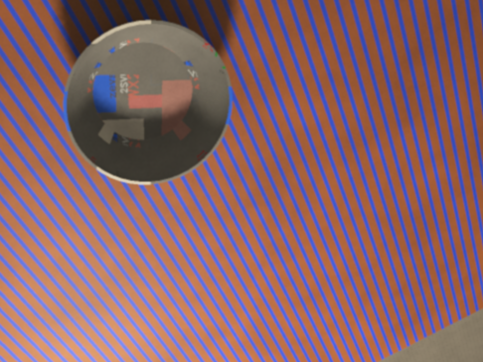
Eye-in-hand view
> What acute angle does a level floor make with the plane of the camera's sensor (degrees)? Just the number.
33
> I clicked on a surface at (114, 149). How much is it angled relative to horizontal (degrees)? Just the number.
55
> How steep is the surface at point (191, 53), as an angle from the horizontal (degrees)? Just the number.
55
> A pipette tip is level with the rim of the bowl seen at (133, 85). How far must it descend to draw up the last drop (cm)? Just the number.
2.9
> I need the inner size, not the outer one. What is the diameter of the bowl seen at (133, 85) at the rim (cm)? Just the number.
9.8
